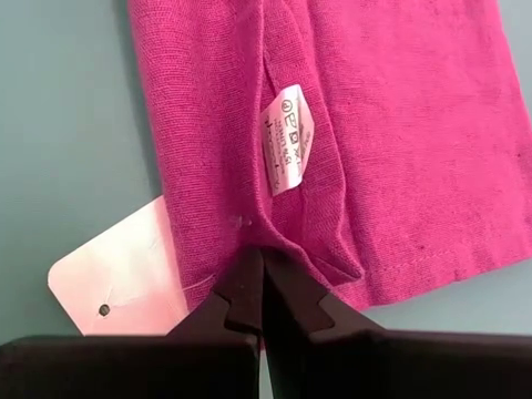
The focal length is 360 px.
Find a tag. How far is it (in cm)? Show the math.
Location: (286, 116)
Edges: (284, 88), (291, 188)
Span in the image = √((291 − 284)² + (188 − 88)²) = 100 px
Real span ≈ 3.5 cm
Depth = focal length × real span / span in the image = 360 × 3.5 / 100 = 12.6 cm
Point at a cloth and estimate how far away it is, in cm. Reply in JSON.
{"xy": [426, 204], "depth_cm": 14.0}
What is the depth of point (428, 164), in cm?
14.4
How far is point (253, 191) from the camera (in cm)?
11.8
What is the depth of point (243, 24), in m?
0.124
